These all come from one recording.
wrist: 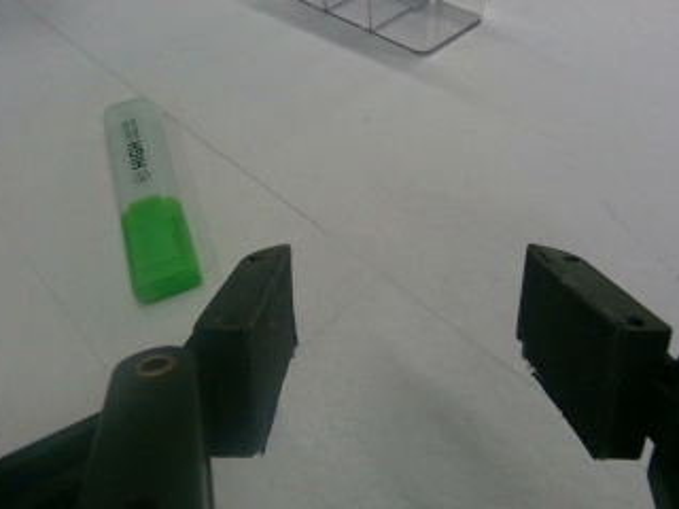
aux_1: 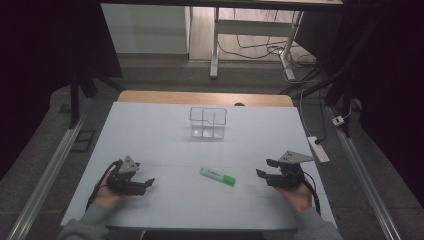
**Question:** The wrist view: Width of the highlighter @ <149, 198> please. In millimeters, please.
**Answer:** Maybe 25 millimeters.

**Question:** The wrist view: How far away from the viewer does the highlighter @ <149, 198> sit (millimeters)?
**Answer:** The highlighter @ <149, 198> sits about 186 millimeters away.

